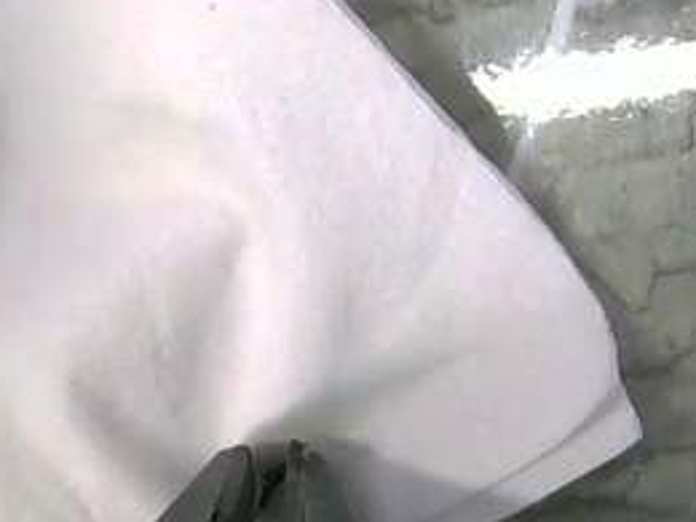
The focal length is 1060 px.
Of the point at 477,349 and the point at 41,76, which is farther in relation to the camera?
the point at 41,76

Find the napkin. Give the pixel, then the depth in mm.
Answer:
[202,220], 144 mm

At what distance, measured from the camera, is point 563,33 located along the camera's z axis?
127 millimetres

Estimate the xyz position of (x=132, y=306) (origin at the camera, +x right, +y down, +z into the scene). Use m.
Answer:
(-0.031, 0.007, 0.150)

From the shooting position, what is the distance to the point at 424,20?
0.136 m

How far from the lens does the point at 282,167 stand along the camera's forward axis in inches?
5.46

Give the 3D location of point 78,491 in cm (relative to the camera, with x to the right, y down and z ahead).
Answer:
(-4.1, 3.5, 15.6)

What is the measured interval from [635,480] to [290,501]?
0.043m

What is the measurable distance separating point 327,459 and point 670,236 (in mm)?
53

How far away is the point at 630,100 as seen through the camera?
0.406 ft

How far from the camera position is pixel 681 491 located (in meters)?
0.124

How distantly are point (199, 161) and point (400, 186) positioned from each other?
29mm

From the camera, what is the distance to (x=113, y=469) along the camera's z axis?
153 mm

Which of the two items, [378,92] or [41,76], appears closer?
[378,92]

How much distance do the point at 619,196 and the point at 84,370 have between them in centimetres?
7.9

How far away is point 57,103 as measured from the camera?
154 millimetres

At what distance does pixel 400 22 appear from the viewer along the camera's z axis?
0.138m
